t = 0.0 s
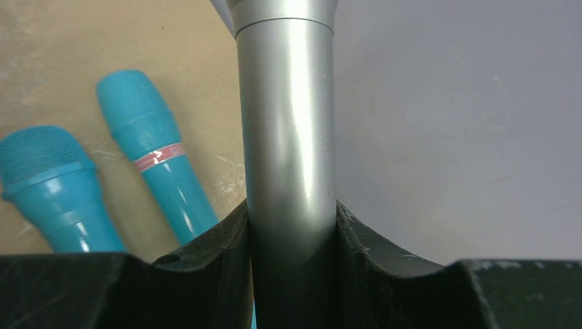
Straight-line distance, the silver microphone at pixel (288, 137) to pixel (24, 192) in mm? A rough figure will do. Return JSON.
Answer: {"value_mm": 169}
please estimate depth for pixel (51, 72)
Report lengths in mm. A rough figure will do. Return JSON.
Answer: {"value_mm": 226}
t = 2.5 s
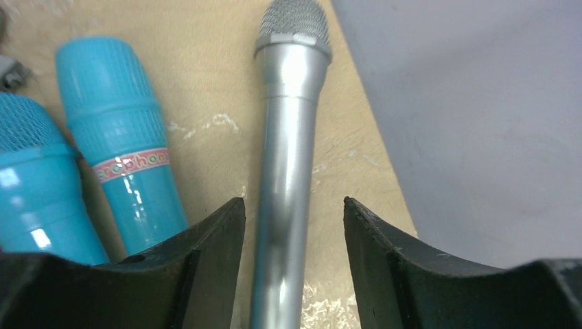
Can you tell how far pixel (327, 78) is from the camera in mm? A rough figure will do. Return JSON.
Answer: {"value_mm": 226}
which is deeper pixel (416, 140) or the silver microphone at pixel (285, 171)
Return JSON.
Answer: {"value": "pixel (416, 140)"}
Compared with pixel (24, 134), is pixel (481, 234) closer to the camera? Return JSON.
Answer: {"value": false}
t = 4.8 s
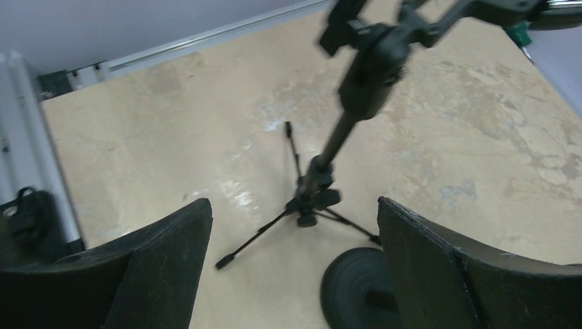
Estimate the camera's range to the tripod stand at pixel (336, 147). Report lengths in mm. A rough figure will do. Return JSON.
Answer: {"value_mm": 182}
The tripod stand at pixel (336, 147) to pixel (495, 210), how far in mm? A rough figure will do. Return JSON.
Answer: {"value_mm": 331}
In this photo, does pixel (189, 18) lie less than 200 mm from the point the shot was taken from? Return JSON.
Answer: {"value": false}
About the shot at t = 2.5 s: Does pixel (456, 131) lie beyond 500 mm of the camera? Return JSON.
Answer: {"value": false}
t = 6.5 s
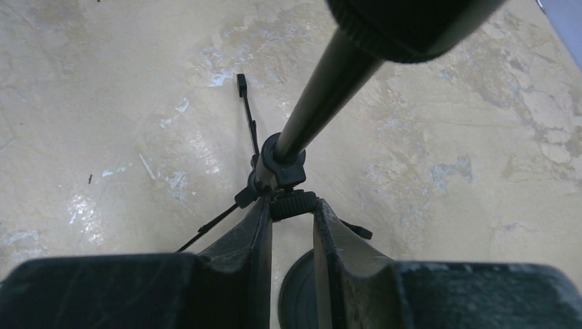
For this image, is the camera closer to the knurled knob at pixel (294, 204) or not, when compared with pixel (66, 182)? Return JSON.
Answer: {"value": true}
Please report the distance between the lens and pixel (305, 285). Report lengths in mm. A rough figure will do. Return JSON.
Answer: {"value_mm": 258}
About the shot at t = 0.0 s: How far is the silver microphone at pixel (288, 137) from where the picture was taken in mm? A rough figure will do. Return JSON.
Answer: {"value_mm": 99}
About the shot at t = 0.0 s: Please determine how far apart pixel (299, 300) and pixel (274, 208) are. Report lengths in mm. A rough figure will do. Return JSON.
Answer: {"value_mm": 33}
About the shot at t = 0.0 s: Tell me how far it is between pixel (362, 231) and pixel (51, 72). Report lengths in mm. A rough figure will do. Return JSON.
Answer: {"value_mm": 264}
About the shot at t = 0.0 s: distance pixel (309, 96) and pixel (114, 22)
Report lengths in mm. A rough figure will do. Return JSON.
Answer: {"value_mm": 248}
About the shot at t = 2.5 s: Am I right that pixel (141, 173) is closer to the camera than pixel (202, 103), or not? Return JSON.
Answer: {"value": true}
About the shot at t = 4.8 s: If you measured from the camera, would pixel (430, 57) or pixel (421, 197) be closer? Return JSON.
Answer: {"value": "pixel (421, 197)"}
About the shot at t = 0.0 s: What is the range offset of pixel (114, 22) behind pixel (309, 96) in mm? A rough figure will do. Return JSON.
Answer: {"value_mm": 157}
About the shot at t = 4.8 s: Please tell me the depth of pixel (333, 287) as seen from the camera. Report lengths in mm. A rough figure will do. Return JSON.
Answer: {"value_mm": 331}
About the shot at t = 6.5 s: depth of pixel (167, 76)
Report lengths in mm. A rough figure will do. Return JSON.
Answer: {"value_mm": 281}
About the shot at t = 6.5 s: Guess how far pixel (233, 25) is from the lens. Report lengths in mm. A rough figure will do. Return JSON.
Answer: {"value_mm": 305}
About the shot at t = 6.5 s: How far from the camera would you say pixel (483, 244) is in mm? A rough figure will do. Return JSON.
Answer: {"value_mm": 318}
